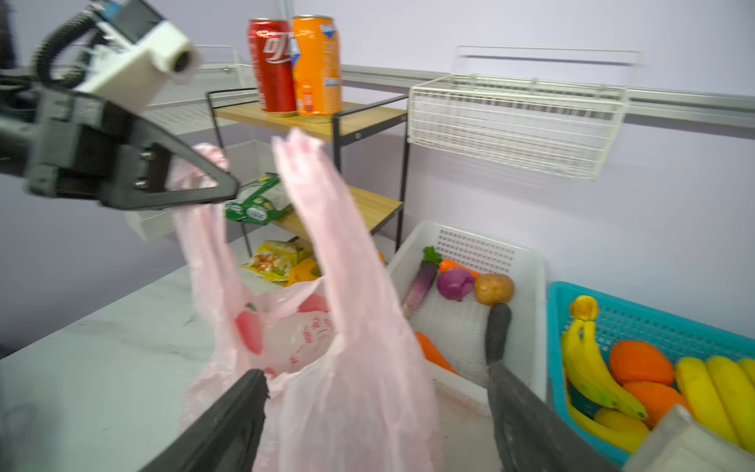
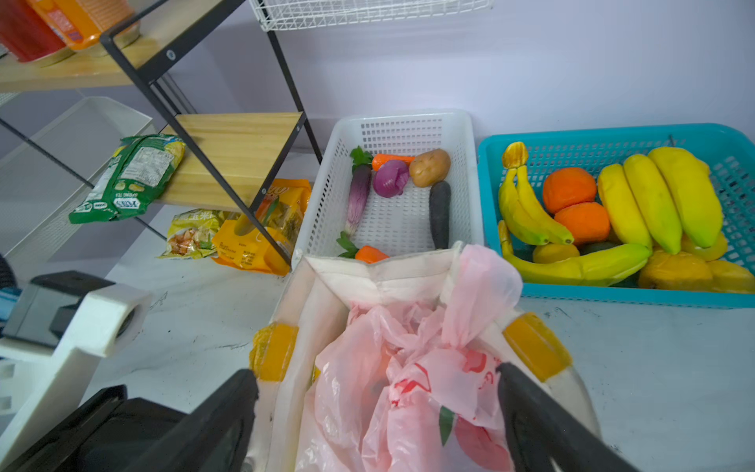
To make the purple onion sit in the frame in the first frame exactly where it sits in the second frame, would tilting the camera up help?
no
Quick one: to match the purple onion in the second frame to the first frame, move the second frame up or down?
down
